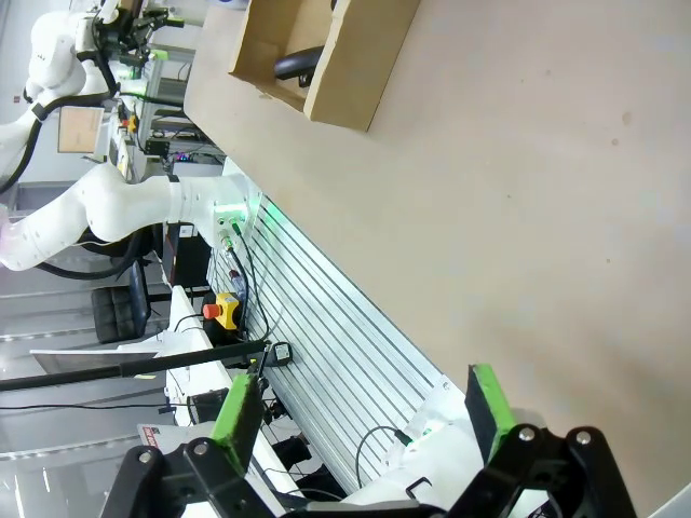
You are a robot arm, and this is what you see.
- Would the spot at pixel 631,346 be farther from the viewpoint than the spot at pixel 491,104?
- No
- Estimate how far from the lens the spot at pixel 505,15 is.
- 11.2 inches
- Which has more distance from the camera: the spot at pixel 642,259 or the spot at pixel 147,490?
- The spot at pixel 642,259
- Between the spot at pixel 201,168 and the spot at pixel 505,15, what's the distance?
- 93.1 inches
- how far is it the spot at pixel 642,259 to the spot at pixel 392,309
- 10.4 inches
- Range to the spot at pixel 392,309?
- 16.7 inches
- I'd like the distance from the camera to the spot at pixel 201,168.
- 92.5 inches
